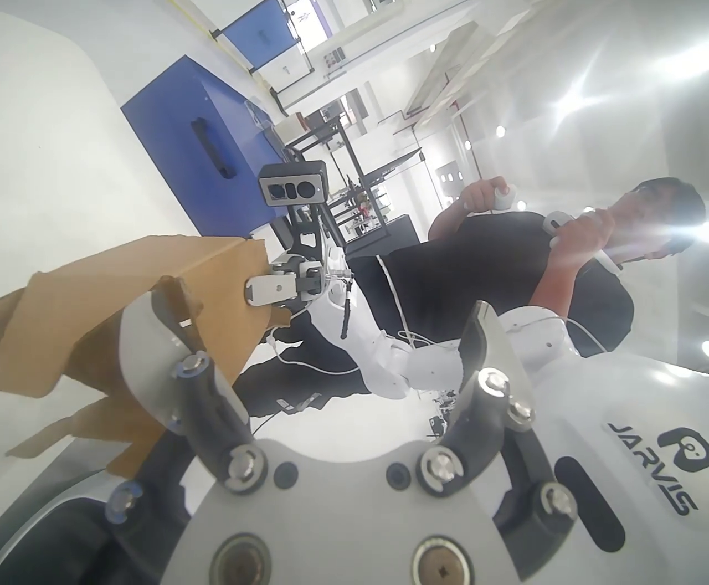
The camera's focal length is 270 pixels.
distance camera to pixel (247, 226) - 674 mm.
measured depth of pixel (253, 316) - 199 mm.
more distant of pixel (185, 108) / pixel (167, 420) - Pixel (185, 108).
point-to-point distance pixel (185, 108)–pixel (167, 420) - 751 mm.
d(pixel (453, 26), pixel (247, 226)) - 6675 mm.
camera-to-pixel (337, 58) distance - 4995 mm.
